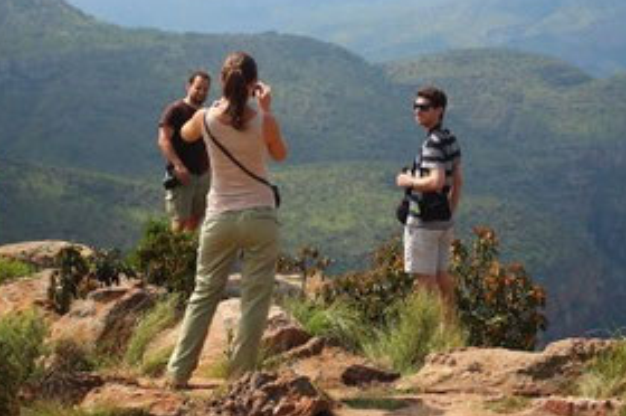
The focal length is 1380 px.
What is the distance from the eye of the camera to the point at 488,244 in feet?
43.2

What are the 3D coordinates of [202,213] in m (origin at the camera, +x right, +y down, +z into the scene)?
(-0.96, 0.05, 12.10)

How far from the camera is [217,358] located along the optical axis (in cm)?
887

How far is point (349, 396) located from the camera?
26.4 feet

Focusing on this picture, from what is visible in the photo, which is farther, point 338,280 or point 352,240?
point 352,240

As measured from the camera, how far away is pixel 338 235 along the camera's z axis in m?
75.7

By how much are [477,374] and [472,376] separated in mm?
45

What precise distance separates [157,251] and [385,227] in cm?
6727

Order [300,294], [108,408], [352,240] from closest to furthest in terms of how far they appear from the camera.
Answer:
[108,408], [300,294], [352,240]

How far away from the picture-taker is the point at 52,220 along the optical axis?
223ft

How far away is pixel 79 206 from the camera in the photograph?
7047 cm

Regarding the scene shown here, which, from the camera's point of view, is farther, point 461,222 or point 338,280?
point 461,222

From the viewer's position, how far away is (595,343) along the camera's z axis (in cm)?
910

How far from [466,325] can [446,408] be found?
3.70 metres

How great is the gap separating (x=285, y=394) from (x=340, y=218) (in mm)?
71897

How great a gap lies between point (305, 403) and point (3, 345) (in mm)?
1802

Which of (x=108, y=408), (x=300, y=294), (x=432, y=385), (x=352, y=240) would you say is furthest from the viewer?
(x=352, y=240)

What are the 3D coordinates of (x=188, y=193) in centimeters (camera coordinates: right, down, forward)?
(-106, -12, 1196)

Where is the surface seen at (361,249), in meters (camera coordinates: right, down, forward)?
(2.55, 2.18, 72.98)

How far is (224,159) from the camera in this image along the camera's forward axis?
7845 mm

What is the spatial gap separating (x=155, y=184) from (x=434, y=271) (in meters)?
68.6

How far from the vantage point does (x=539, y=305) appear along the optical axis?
12663 millimetres

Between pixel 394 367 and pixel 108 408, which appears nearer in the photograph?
pixel 108 408
